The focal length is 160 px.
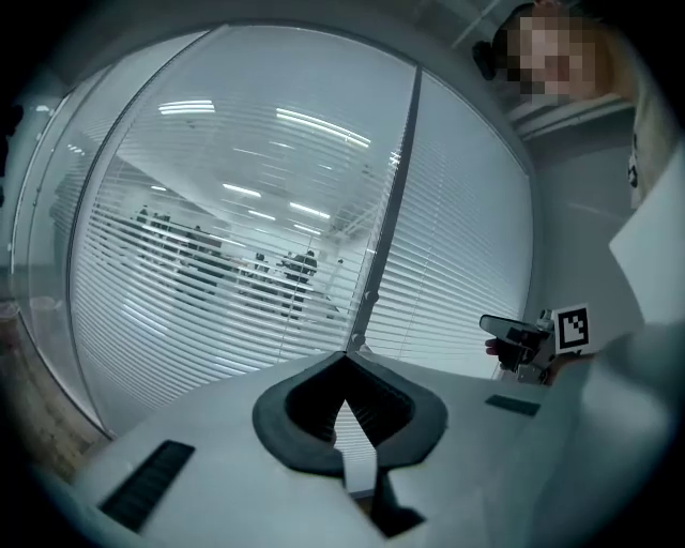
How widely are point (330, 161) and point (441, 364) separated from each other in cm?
61.2

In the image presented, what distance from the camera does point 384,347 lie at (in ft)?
1.147

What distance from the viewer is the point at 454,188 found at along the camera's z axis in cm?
37.3

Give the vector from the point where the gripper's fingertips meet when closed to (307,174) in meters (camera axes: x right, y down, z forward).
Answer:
(-0.079, -0.252, 0.177)

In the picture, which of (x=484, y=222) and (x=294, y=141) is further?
(x=484, y=222)

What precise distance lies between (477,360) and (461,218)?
1.676 ft

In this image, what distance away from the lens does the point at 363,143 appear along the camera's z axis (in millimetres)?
304

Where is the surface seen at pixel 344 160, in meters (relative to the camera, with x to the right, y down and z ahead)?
(0.001, -0.242, 0.299)

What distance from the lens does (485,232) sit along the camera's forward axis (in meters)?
0.417

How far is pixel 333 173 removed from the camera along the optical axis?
29.8 cm

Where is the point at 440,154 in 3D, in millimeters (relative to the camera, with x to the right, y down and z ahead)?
(275, -341, 356)

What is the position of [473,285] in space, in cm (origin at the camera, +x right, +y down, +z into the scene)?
(39.4, 3.2, 41.2)

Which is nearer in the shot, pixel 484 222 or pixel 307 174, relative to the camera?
pixel 307 174

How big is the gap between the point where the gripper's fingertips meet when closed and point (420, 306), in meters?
0.315

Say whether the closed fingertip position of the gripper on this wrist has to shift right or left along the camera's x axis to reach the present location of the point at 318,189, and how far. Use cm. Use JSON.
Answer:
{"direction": "left", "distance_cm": 5.7}

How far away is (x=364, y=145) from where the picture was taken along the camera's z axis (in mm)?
305

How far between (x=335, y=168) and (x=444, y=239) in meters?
0.313

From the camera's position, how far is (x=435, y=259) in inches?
14.42

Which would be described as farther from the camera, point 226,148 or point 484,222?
point 484,222

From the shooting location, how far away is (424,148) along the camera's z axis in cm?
34.1

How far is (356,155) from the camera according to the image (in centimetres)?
30.3

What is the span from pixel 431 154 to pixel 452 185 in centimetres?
10.3

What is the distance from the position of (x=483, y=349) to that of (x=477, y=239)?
1.355 feet

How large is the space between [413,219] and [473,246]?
23.8 cm
